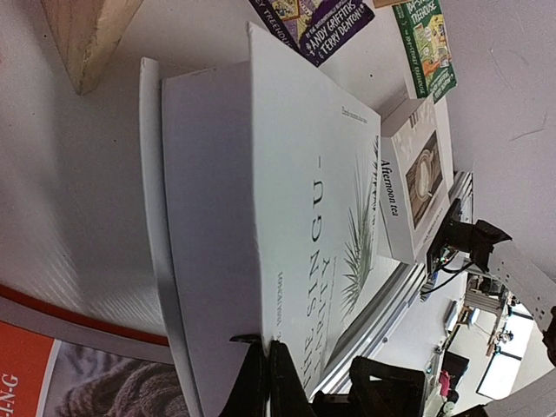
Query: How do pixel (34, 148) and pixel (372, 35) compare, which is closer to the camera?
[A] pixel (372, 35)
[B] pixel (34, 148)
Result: [B] pixel (34, 148)
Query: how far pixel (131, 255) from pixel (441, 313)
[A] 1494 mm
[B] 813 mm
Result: [B] 813 mm
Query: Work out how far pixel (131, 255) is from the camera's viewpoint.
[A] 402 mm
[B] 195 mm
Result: [B] 195 mm
